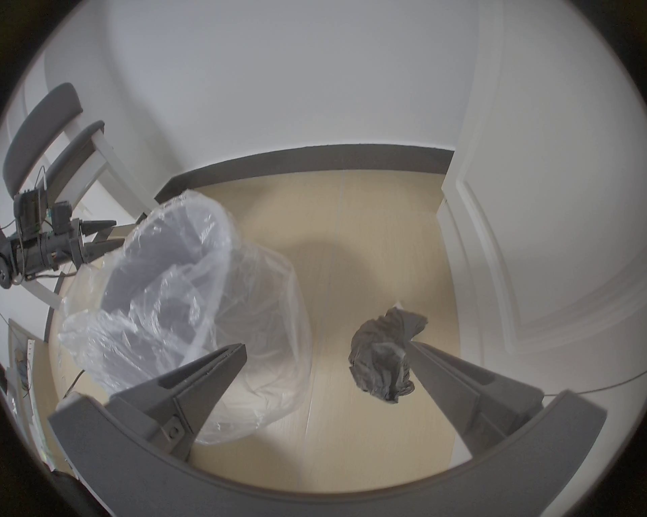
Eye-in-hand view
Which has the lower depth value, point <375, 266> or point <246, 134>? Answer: point <375, 266>
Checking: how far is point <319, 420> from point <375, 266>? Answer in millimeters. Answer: around 312 mm
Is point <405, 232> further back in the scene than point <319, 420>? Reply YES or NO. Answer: YES
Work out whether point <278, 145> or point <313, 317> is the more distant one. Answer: point <278, 145>
